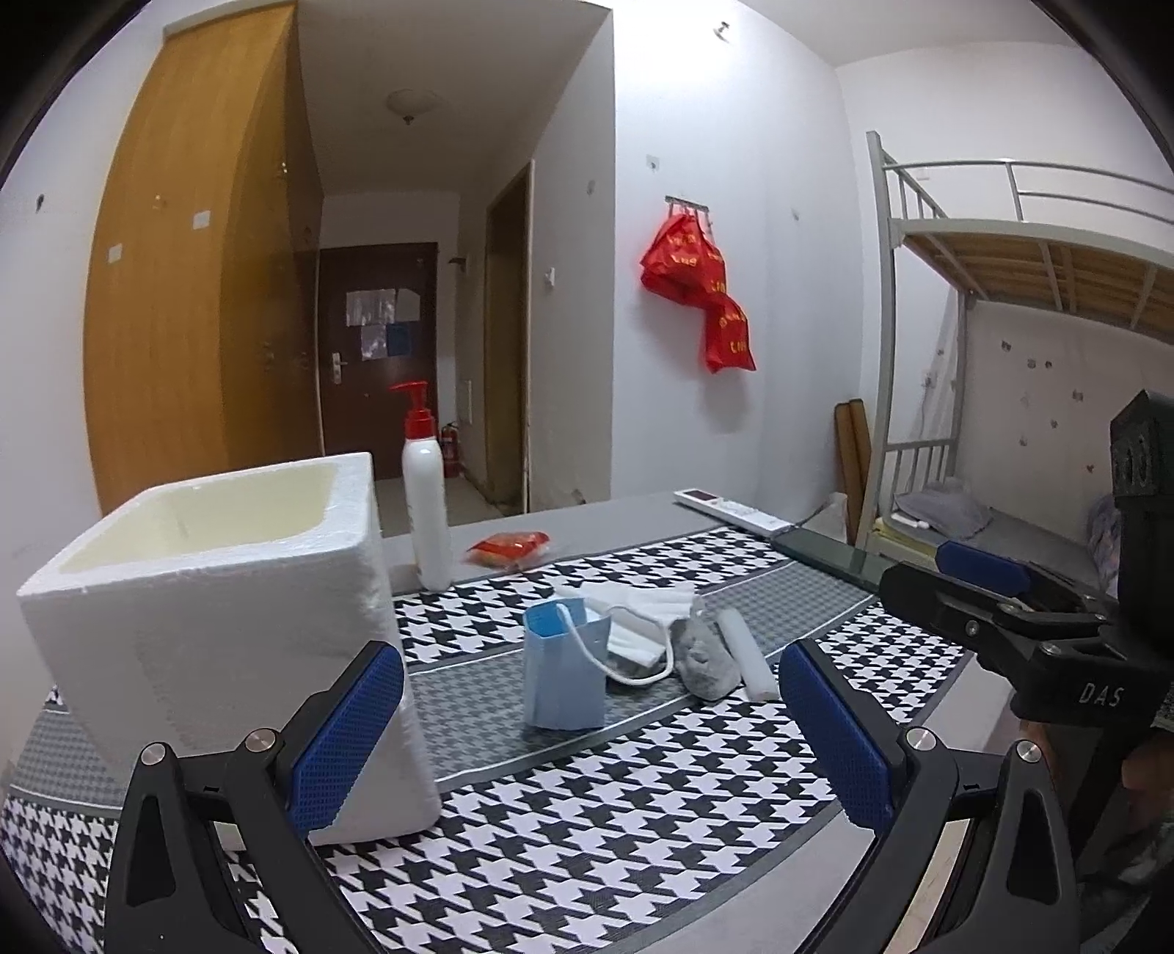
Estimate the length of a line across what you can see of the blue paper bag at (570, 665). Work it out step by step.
Physical span: about 3.7 cm
Endpoints: (524, 665), (596, 665)
Span in pixels = 596 - 524 = 72 px
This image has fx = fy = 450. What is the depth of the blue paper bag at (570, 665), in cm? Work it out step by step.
Distance from the camera = focal length * physical span / span in pixels = 450 * 3.7 / 72 = 23.1 cm
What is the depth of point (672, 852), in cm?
17.1
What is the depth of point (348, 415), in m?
3.33
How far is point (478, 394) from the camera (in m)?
3.01
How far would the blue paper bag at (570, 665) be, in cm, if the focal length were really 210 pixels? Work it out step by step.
Distance from the camera = focal length * physical span / span in pixels = 210 * 3.7 / 72 = 10.8 cm
